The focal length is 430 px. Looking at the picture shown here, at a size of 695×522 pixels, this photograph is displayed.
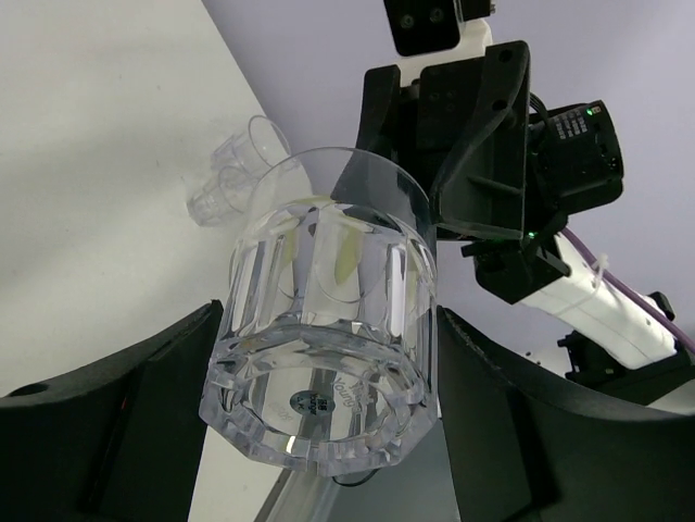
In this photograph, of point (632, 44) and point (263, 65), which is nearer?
point (632, 44)

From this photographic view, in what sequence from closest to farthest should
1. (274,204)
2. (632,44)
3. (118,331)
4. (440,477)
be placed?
(274,204)
(118,331)
(632,44)
(440,477)

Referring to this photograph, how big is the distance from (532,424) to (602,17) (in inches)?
27.92

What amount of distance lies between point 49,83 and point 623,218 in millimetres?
814

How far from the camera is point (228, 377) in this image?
0.367 feet

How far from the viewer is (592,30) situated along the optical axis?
592mm

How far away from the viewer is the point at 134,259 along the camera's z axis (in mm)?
455

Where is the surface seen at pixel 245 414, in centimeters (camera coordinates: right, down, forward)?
(-2.8, 4.2, 11.8)

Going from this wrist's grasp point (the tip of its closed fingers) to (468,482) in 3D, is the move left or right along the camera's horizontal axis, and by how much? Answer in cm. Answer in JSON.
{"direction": "right", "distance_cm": 3.6}

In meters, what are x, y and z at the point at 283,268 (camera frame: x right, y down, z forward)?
(-0.017, 0.001, 0.119)

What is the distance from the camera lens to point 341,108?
75.6 centimetres

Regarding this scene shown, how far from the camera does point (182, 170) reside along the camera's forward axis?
1.819 ft

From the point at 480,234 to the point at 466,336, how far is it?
0.098 meters

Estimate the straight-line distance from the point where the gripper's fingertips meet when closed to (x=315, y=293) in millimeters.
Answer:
38

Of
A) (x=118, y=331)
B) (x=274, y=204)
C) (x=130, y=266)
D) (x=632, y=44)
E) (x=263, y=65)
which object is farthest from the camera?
(x=263, y=65)

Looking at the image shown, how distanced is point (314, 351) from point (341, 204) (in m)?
0.050

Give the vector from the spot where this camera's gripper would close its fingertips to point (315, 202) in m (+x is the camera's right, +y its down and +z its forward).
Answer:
(-0.004, -0.037, -0.014)

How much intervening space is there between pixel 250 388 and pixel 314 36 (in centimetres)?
73.3

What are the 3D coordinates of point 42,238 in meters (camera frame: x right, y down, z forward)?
(-0.278, -0.023, 0.386)

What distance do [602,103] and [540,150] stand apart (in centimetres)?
4.7

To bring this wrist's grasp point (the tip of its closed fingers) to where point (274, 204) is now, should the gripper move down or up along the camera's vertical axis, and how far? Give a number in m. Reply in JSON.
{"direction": "up", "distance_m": 0.037}

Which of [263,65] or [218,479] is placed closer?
[218,479]

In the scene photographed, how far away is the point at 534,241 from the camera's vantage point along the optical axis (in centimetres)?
33.0

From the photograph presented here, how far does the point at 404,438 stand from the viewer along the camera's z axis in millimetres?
120

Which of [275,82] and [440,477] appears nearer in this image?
[275,82]

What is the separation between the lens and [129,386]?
0.084 meters

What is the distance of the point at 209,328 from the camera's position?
5.09 inches
